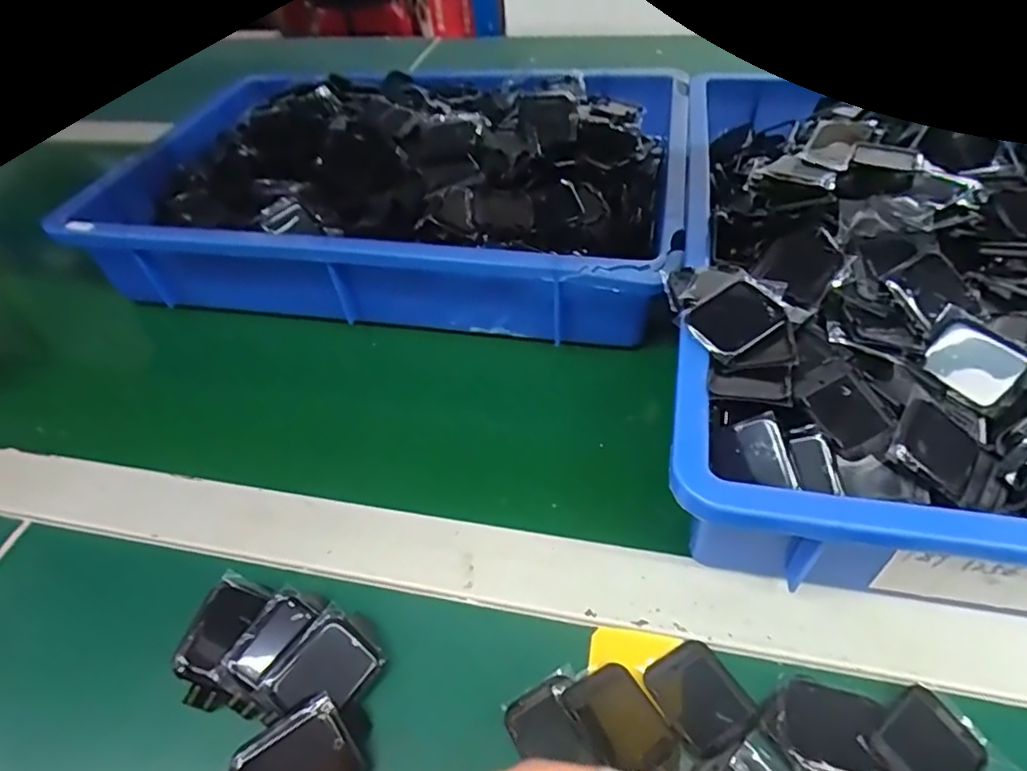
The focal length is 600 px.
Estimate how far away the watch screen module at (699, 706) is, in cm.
24.9
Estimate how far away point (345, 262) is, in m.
0.414
